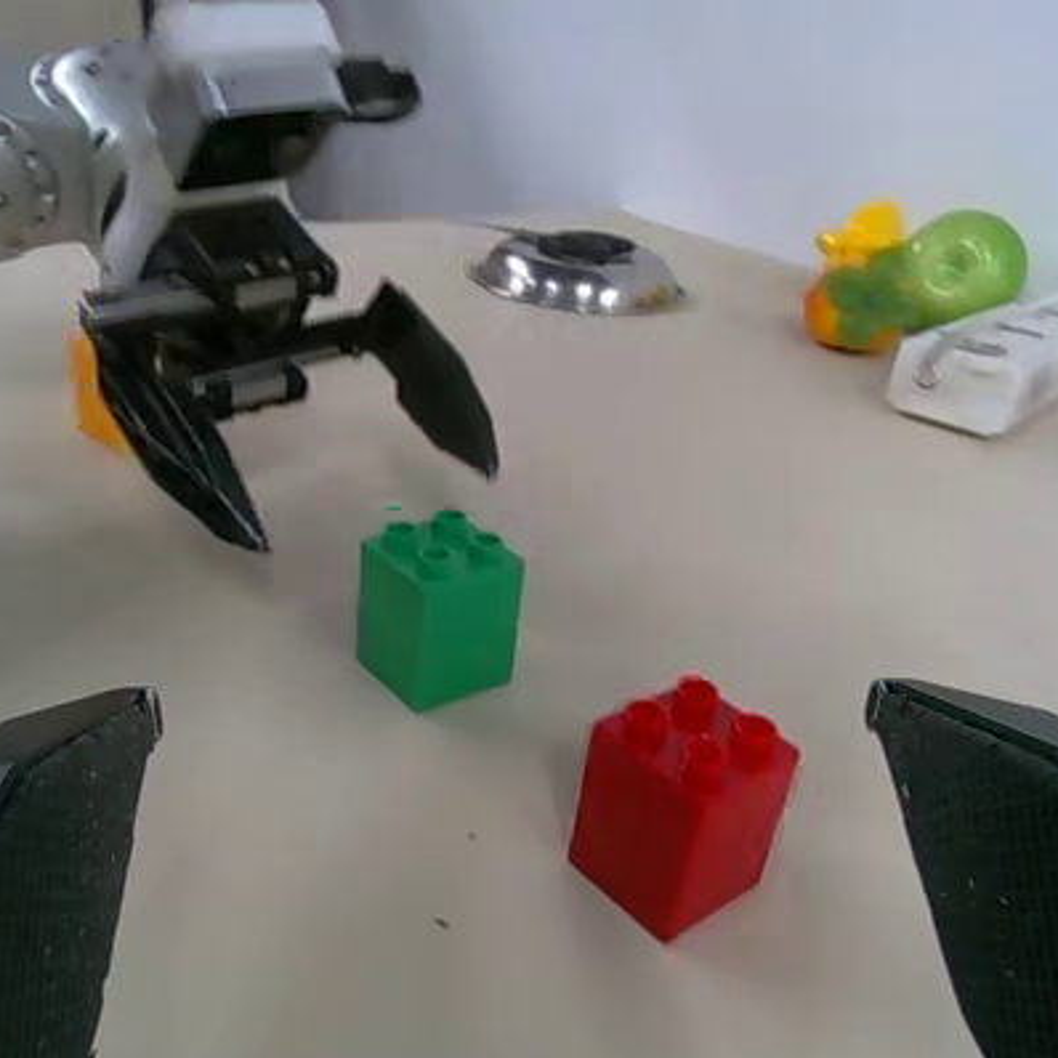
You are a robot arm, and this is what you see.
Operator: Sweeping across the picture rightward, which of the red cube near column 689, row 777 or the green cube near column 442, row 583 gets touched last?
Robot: The red cube.
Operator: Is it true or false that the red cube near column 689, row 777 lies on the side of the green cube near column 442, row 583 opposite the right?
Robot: False.
